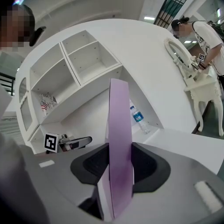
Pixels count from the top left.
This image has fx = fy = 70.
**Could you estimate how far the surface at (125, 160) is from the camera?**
9.0 centimeters.

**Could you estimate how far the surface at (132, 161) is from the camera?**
8.6 centimeters.

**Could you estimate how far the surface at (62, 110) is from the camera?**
43.6 centimeters.

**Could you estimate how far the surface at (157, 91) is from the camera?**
59.5 centimeters.

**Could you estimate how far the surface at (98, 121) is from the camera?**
62.4 centimeters.

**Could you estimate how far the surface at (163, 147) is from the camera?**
24.1 centimeters.

